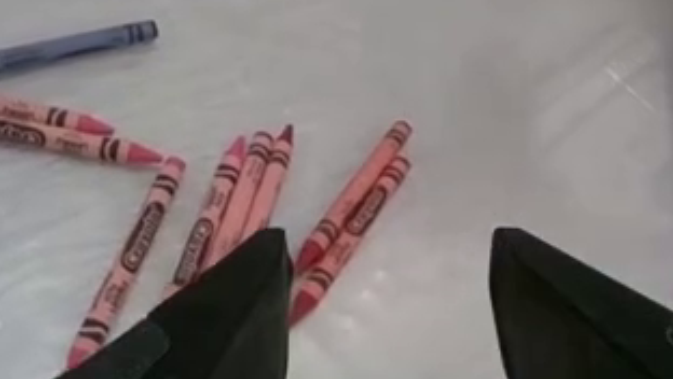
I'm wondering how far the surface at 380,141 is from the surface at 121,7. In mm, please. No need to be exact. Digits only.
128

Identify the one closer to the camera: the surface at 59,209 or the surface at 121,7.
surface at 59,209

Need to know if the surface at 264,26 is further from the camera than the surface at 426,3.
no

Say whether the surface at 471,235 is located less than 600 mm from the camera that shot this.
yes

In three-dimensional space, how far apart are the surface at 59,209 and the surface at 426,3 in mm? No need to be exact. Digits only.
224

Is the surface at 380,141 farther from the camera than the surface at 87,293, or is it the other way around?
surface at 380,141

